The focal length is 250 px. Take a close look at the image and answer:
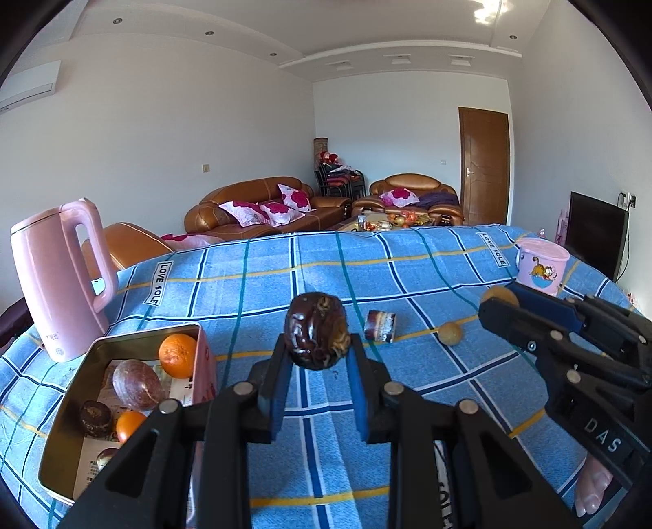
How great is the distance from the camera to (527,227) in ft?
8.833

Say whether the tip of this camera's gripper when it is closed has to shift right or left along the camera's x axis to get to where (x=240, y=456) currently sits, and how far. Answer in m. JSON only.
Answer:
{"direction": "left", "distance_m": 0.021}

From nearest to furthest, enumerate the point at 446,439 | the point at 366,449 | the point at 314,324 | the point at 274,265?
the point at 446,439, the point at 314,324, the point at 366,449, the point at 274,265

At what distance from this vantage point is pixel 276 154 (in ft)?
10.795

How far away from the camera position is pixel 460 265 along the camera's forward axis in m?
0.382

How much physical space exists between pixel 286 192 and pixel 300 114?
181.4 cm

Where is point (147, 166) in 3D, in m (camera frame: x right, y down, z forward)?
(-1.597, -1.048, 1.749)

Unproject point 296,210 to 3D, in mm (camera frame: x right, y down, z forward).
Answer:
(-262, -800, 2845)

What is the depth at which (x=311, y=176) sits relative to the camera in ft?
13.544

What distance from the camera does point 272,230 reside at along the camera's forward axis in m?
2.133

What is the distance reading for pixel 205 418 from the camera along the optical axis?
6.7cm

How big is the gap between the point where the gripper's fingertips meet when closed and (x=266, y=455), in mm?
101

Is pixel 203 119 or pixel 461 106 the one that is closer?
pixel 203 119

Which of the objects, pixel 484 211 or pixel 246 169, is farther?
pixel 484 211

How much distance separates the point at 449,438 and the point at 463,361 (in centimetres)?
18.6

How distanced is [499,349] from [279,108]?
4.040 metres

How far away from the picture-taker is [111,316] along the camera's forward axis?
1.028 feet

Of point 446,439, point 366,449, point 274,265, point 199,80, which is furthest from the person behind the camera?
point 199,80

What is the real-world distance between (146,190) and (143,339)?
2293 mm

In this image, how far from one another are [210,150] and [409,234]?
8.935 feet

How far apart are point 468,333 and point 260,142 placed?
3484mm

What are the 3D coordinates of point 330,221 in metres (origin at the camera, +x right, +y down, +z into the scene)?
(0.137, -0.682, 2.940)

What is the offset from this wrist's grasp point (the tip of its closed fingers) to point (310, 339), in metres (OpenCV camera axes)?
(-0.003, -0.009, -0.028)

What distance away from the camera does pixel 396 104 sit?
328.5cm

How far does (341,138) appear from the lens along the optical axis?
392.8 cm

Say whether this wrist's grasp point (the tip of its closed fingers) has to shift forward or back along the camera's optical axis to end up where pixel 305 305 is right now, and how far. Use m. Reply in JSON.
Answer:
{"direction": "back", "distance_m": 0.022}

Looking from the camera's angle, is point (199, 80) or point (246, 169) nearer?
point (199, 80)
